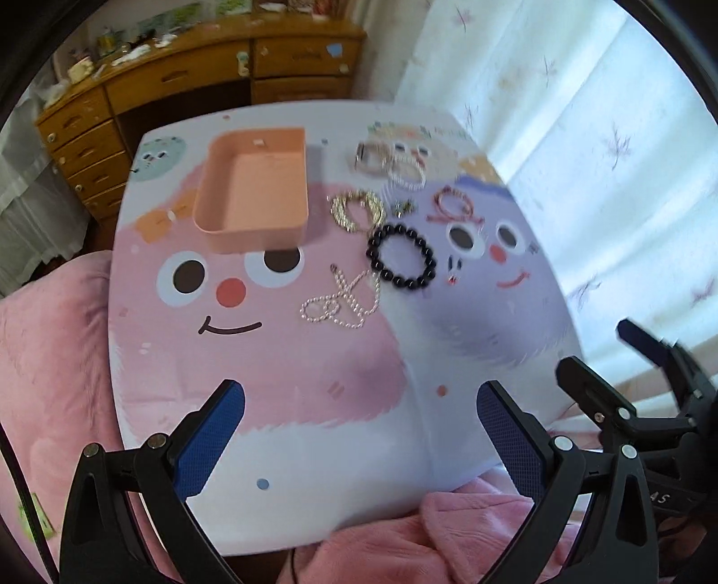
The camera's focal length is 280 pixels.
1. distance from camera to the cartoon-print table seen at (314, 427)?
Maybe 24.7 cm.
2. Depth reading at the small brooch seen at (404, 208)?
I'd say 36.2 cm.
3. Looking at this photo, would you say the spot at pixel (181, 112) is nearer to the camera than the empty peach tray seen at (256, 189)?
no
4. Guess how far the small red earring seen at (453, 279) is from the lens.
Close to 33.4 cm.
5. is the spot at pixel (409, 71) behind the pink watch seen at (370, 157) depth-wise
yes
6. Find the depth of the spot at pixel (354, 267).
About 31.4 cm from the camera.
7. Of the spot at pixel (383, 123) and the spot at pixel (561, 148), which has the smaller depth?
The spot at pixel (561, 148) sits closer.
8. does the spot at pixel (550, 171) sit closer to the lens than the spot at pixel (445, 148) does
yes
